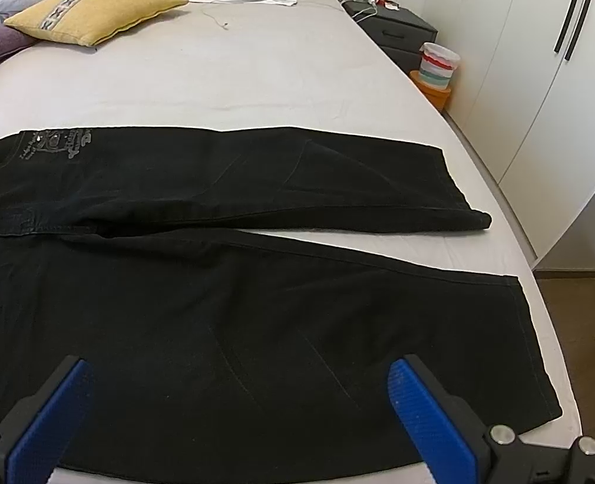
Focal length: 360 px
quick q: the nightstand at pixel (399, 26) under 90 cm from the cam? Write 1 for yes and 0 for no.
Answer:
0
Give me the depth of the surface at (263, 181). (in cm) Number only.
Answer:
39.8
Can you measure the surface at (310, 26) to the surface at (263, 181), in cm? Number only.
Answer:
92.7
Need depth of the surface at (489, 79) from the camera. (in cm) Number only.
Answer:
154.2
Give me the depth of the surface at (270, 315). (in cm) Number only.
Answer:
29.3
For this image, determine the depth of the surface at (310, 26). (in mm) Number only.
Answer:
1055
